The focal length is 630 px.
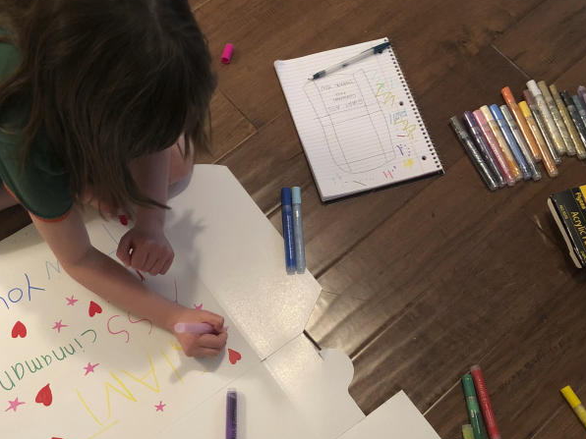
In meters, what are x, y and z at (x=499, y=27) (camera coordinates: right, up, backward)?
(0.35, 0.32, -1.09)

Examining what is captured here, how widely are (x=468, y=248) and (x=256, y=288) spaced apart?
1.05 feet

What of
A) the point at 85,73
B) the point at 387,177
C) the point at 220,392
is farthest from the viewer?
the point at 387,177

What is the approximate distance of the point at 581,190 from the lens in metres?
0.91

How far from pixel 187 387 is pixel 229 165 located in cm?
33

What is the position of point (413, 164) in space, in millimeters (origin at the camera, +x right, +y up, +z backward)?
(180, 81, -959)

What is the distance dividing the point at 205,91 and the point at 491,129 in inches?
22.8

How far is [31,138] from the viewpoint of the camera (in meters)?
0.54

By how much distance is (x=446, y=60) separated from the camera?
3.46 ft

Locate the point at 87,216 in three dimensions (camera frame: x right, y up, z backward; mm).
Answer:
(-282, 3, -868)

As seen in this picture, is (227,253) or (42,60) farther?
(227,253)

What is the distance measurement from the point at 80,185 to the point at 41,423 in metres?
0.34

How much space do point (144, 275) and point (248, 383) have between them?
0.20 m

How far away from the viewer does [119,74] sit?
49 cm

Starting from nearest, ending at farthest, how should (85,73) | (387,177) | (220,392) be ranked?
(85,73)
(220,392)
(387,177)

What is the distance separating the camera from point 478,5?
111 cm

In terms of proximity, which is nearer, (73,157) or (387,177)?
(73,157)

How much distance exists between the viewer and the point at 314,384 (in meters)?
0.80

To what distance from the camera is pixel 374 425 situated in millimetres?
790

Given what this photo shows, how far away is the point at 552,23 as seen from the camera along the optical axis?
1106mm

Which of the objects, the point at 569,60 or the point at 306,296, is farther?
the point at 569,60

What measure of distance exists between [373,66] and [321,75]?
88 millimetres

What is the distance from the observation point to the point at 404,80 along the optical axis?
40.5 inches
